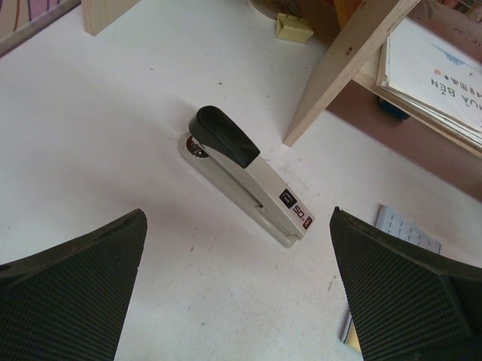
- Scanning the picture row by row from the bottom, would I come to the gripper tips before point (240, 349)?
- No.
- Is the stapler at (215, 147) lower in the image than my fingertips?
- No.
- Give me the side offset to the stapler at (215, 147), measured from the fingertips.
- 21 mm to the left.
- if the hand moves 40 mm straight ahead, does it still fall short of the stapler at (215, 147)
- Yes.
